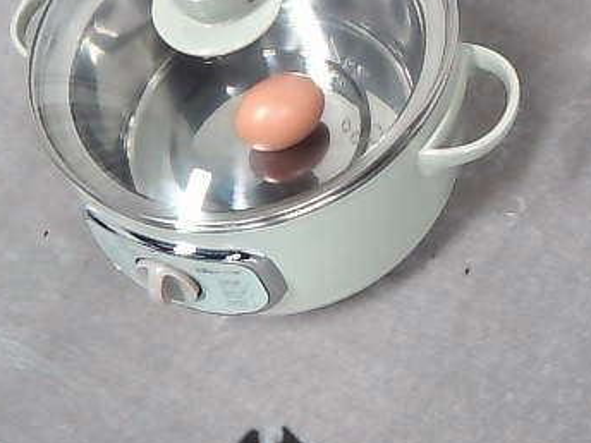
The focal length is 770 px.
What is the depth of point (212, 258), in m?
0.405
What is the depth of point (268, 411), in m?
0.487
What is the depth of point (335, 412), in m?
0.478
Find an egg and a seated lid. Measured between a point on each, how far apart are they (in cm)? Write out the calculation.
Egg: at (277, 112), depth ≈ 47.5 cm
Seated lid: at (243, 52), depth ≈ 40.7 cm
Difference in the image plane ≈ 2.4 cm
Depth difference = 47.5 − 40.7 = 6.8 cm
Distance = √(difference in the image plane² + depth difference²) = √(2.4² + 6.8²) = 7.2 cm
